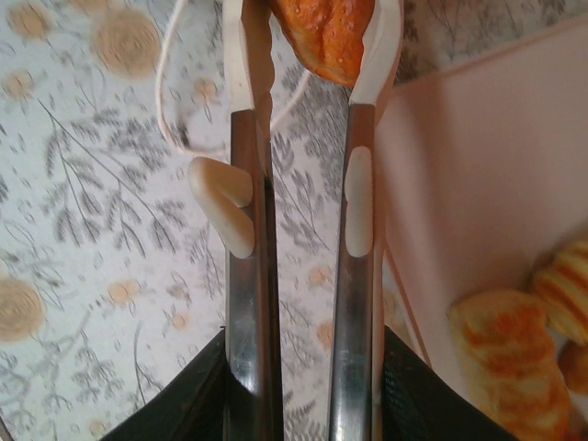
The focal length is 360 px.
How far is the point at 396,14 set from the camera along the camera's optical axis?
101 millimetres

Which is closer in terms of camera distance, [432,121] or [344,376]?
[344,376]

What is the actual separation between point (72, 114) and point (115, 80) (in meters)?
0.03

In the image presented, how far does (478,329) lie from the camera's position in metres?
0.24

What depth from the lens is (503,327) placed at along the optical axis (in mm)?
232

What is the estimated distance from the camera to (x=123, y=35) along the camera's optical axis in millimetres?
216

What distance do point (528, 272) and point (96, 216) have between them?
31.5 cm

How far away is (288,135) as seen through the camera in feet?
0.78

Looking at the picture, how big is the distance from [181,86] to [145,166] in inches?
2.17

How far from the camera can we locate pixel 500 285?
275 millimetres

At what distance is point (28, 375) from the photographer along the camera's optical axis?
225 mm

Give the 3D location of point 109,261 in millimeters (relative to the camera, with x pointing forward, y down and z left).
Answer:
(227, 24, 118)

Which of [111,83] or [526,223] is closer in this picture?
[111,83]

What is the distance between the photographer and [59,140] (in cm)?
21.5

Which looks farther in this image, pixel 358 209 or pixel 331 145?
pixel 331 145

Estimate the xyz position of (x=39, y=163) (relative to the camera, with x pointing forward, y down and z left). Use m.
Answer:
(0.215, -0.037, 0.156)

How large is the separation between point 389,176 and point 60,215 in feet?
0.71
